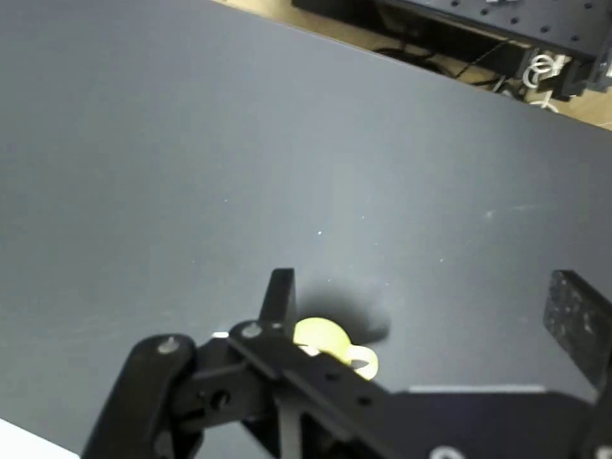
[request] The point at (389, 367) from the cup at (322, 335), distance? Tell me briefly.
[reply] Close to 9.8 cm.
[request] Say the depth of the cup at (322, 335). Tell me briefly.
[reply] The cup at (322, 335) sits about 55.5 cm away.
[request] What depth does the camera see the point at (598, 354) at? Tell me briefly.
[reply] Looks like 12.4 cm.
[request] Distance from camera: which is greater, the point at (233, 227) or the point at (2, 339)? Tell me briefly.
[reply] The point at (2, 339) is the more distant one.
